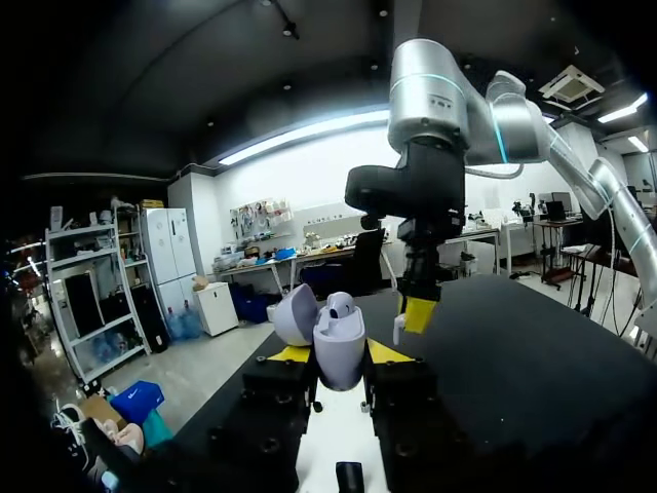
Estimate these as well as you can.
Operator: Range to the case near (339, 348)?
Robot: about 0.09m
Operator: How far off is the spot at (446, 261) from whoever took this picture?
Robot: about 2.85m
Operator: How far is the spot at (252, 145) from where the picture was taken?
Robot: about 2.66m
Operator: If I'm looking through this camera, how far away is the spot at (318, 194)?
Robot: about 3.12m
